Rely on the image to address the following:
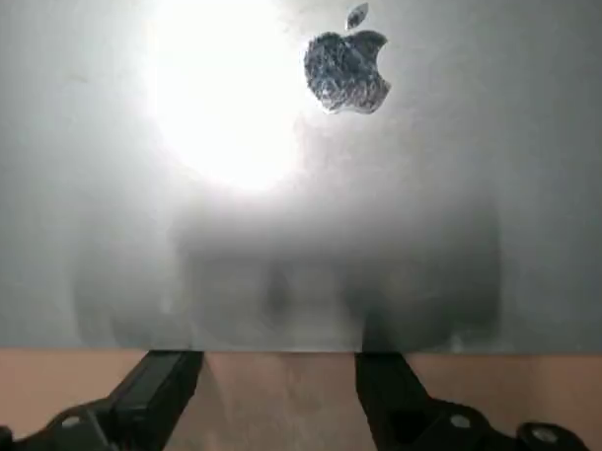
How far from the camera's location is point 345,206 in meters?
0.118

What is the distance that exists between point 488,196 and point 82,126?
0.127 metres

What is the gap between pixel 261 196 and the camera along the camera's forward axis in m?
0.119

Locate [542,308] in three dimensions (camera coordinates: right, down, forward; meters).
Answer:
(0.077, 0.026, 0.120)

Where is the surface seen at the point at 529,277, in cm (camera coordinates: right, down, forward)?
(7.1, 1.6, 11.8)

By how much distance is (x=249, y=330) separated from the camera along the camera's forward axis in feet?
0.420

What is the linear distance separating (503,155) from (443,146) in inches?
0.70

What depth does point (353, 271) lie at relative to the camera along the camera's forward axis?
0.398ft

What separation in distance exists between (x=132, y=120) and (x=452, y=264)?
0.358ft

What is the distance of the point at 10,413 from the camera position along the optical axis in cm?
14.4

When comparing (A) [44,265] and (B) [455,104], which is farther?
(A) [44,265]

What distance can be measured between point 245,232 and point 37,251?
0.073 metres

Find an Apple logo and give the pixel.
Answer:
(346, 60)

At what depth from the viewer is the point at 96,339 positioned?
134 millimetres

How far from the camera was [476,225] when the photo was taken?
4.56 inches

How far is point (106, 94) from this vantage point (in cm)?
11.7
